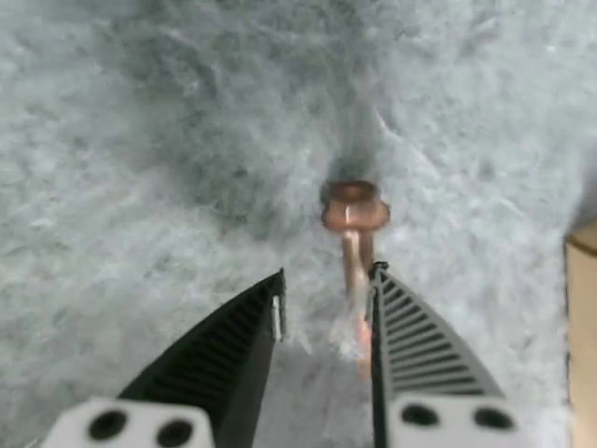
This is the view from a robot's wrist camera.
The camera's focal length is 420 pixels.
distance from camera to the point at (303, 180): 0.14 metres
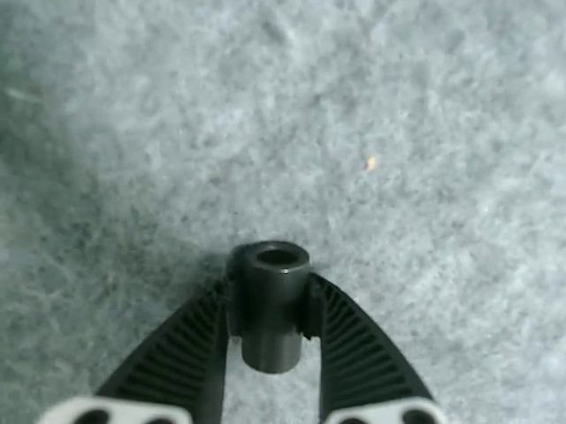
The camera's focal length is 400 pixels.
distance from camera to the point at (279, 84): 0.09 metres
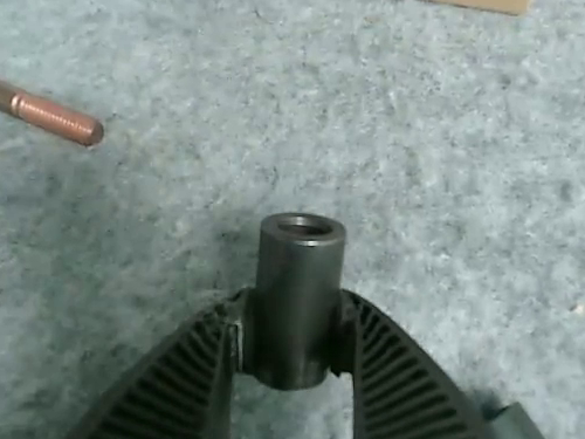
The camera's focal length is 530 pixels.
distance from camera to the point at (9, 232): 0.17 metres
